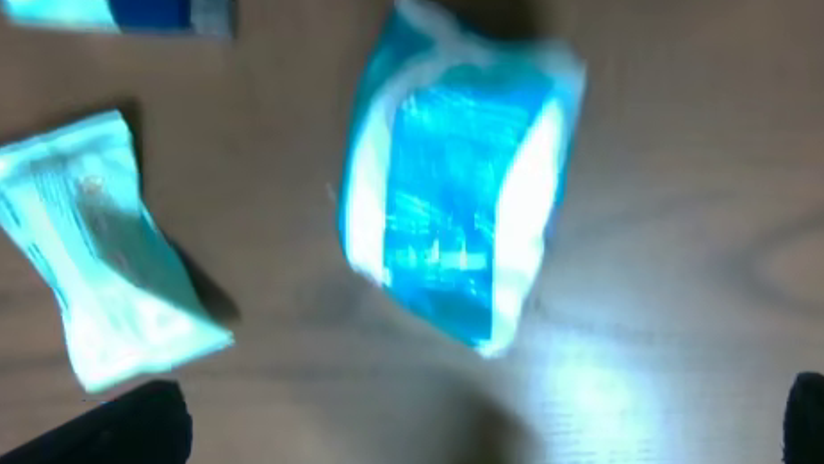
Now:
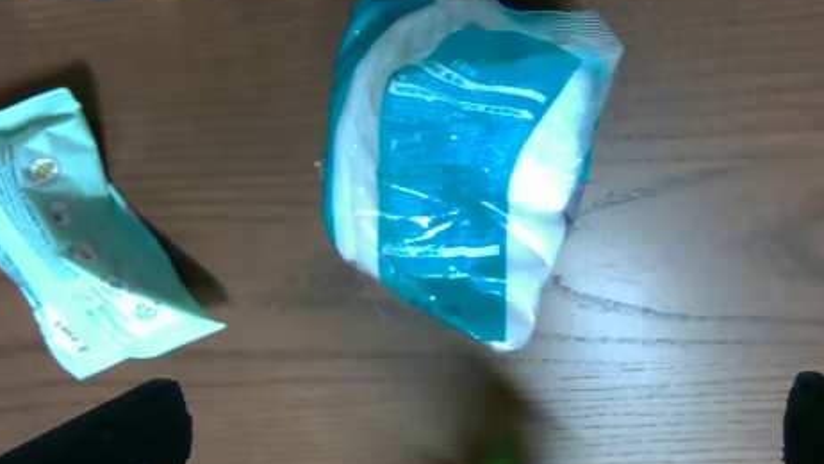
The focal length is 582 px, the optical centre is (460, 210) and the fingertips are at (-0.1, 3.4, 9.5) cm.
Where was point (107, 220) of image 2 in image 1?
[139, 237]
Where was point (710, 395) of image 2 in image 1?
[677, 412]
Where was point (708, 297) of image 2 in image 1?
[670, 320]
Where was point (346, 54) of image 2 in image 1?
[364, 89]
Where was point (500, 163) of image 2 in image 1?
[489, 180]
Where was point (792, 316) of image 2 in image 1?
[744, 338]
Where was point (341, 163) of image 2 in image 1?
[356, 180]
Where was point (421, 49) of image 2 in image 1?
[427, 82]
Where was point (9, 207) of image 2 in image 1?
[57, 212]
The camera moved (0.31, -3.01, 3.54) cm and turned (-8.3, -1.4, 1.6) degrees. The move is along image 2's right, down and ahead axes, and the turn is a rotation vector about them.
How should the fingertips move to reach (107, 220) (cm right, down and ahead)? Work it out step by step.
In image 1: (139, 237)
Lens distortion: small
With the camera's turn undone = (139, 237) rotated by (8.3, 1.4, -1.6) degrees = (156, 161)
Parallax in y = 161 - 220 = -59 px
Pixels from centre = 161 - 210 = -49 px
Depth = (focal length * move down - pixels from centre * move ahead) / parallax = (582 * (-3.01) - (-49) * 3.54) / (-59) = (-1751.82 - (-173.46)) / (-59) = -1578.36 / (-59) = 26.8 cm
Right of the camera: about -16.4 cm
Down from the camera: about 0.5 cm
From the fingertips = (right, down, depth) - fingertips = (-16.4, 0.5, 26.8) - (-0.1, 3.4, 9.5) = (-16.3, -2.9, 17.3) cm
Between the fingers? no
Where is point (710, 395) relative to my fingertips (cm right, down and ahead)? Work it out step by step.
In image 1: (677, 412)
Lens distortion: small
With the camera's turn undone = (677, 412) rotated by (8.3, 1.4, -1.6) degrees = (689, 317)
Parallax in y = 317 - 395 = -78 px
Pixels from centre = 317 - 210 = 107 px
Depth = (focal length * move down - pixels from centre * move ahead) / parallax = (582 * (-3.01) - 107 * 3.54) / (-78) = (-1751.82 - 378.78) / (-78) = -2130.6 / (-78) = 27.3 cm
Right of the camera: about 11.9 cm
Down from the camera: about 8.8 cm
From the fingertips = (right, down, depth) - fingertips = (11.9, 8.8, 27.3) - (-0.1, 3.4, 9.5) = (12.0, 5.4, 17.8) cm
Between the fingers? no
